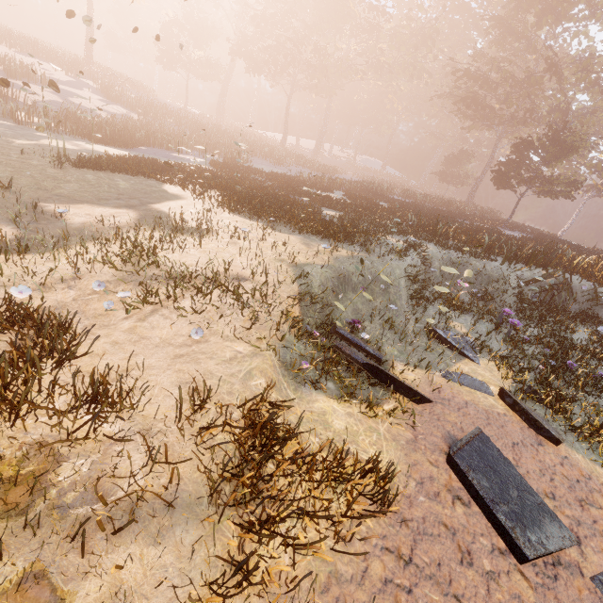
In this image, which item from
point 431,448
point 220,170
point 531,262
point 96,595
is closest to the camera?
point 96,595

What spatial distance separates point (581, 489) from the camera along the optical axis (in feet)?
14.8

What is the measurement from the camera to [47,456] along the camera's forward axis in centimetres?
290

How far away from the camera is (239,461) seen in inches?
139

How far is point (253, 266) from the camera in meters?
7.07

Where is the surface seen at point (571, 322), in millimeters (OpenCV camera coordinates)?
(9422, 740, 10523)

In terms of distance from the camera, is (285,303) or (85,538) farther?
(285,303)

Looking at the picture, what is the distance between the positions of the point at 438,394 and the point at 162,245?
6.68m

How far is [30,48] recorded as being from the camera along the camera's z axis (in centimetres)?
3631

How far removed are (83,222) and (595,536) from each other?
462 inches

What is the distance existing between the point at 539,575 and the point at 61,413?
5582 mm

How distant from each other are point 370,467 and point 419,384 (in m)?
2.61

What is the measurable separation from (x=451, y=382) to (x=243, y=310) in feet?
13.9

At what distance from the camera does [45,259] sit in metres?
5.73

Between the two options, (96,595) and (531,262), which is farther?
(531,262)

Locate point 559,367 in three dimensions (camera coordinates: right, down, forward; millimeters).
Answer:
(6554, 1689, 7668)

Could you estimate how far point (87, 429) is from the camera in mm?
3322

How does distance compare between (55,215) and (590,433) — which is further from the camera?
(55,215)

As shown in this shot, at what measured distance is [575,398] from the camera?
6387 millimetres

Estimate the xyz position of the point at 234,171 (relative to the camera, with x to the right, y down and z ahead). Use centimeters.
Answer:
(-426, -825, 1906)

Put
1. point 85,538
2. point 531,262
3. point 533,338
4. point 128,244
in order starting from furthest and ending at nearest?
point 531,262, point 533,338, point 128,244, point 85,538

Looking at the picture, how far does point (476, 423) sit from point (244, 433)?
4.15m

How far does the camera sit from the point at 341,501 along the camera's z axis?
3.56 meters
